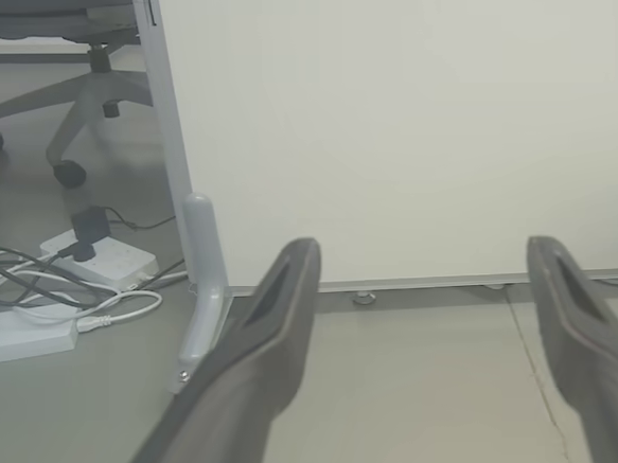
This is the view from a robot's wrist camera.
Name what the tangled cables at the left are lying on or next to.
White power strips on the floor
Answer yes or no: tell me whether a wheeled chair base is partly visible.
Yes
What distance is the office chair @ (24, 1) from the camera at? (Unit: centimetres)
130.8cm.
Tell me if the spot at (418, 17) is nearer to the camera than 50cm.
No.
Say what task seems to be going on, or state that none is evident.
No clear task; gripper is empty
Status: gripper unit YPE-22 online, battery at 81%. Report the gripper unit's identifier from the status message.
YPE-22
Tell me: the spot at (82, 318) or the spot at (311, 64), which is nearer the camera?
The spot at (311, 64).
